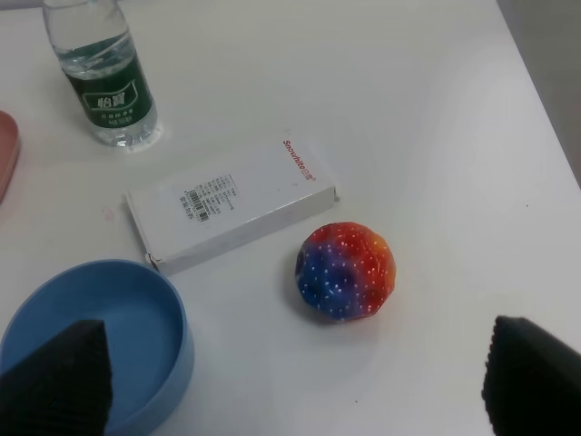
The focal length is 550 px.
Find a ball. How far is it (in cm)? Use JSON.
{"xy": [347, 271], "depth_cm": 35.4}
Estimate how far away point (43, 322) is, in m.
0.37
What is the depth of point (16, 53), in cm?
60.9
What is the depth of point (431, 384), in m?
0.37
